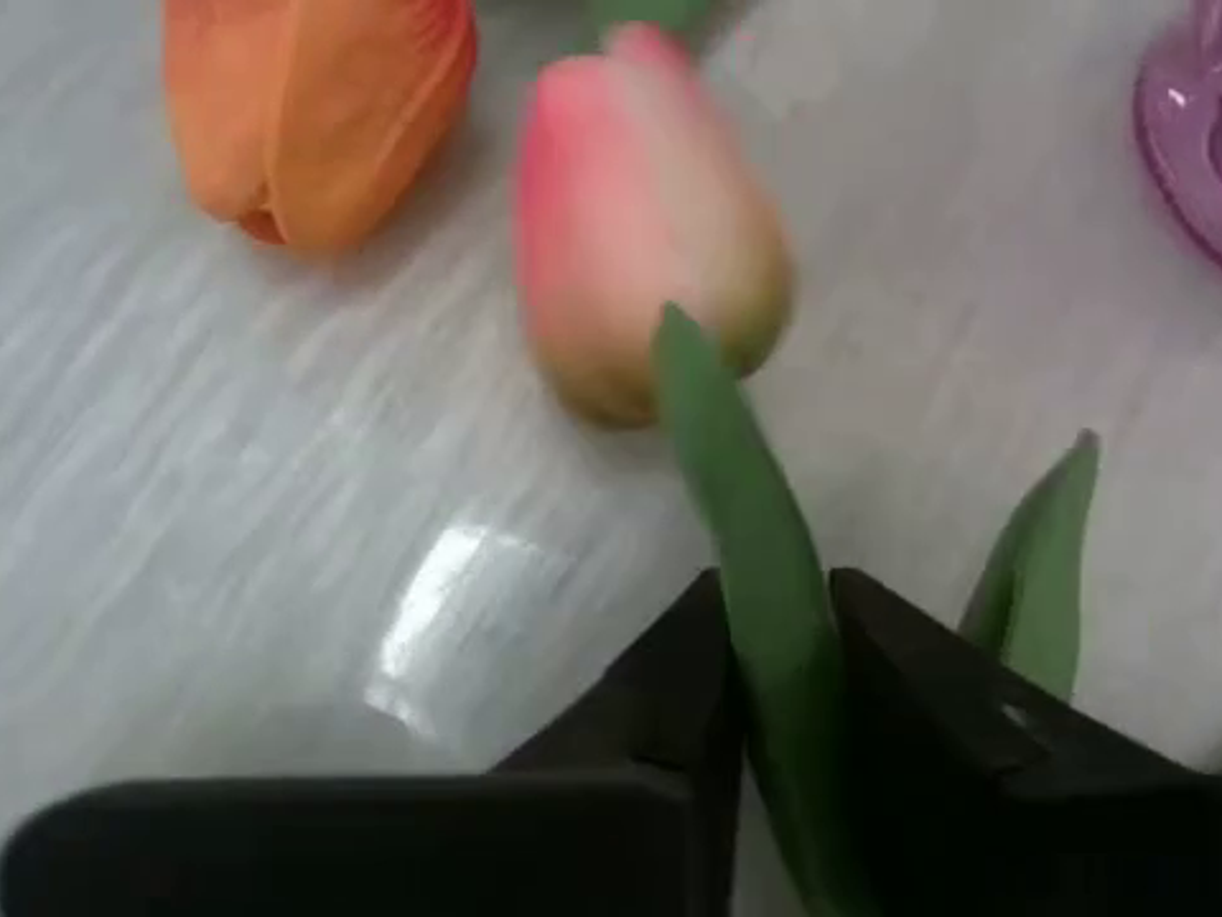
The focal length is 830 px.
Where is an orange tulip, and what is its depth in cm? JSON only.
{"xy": [319, 85], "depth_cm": 9.3}
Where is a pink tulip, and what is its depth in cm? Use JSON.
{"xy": [653, 233], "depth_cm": 9.1}
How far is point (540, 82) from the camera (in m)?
0.10
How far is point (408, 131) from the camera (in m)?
0.10
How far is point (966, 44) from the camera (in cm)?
13.3
